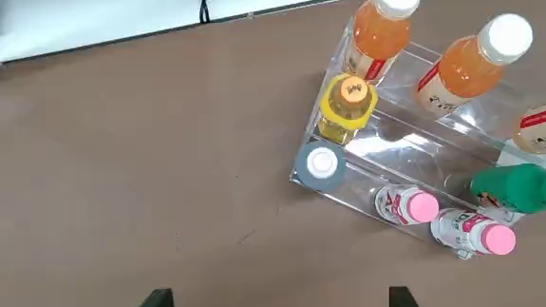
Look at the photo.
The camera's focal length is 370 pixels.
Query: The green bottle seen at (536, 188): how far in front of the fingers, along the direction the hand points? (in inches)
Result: Approximately 11.1 inches
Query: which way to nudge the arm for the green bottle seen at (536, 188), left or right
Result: Right
